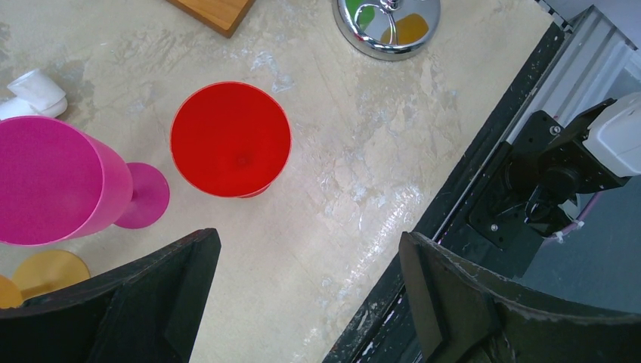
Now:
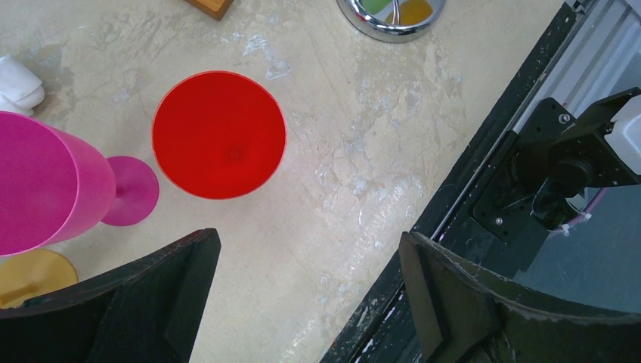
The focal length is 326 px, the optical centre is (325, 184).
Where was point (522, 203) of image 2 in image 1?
[516, 210]
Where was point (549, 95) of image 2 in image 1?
[540, 108]
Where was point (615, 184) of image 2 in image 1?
[602, 188]
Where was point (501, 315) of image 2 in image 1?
on the gripper
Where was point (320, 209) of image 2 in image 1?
[321, 214]
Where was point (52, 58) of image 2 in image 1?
[75, 72]
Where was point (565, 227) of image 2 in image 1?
[558, 234]
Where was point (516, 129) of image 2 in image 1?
[509, 140]
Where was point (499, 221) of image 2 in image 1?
[494, 227]
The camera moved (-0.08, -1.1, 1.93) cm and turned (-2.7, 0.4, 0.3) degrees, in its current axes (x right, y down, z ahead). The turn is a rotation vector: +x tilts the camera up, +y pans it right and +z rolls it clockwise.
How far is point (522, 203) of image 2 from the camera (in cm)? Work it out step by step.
Same point in image 1: (516, 210)
Lens distortion: small
Without the rotation = (516, 210) rotated by (2.7, -0.4, -0.3) degrees = (513, 194)
Disparity in x = 513 − 522 = -9 px, too small to triangulate
Depth by eye ≈ 41.6 cm
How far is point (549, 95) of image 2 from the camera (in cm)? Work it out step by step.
Same point in image 1: (540, 108)
Lens distortion: small
Without the rotation = (540, 108) rotated by (2.7, -0.4, -0.3) degrees = (539, 91)
Disparity in x = 539 − 549 = -10 px
Pixels from centre = 539 − 325 = 214 px
Depth = (focal length × move right − pixels from centre × move ahead) ÷ disparity = (326 × (-0.08) − 214 × 1.93) ÷ (-10) = (-26.08 − 413.02) ÷ (-10) = -439.1 ÷ (-10) = 43.9 cm
